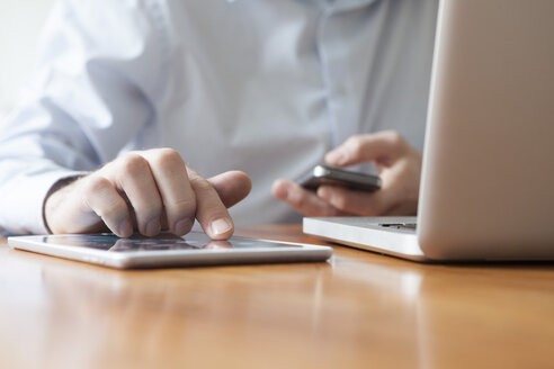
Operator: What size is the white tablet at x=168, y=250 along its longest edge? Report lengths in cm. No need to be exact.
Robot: 23
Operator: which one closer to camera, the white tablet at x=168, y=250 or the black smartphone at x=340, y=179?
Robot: white tablet
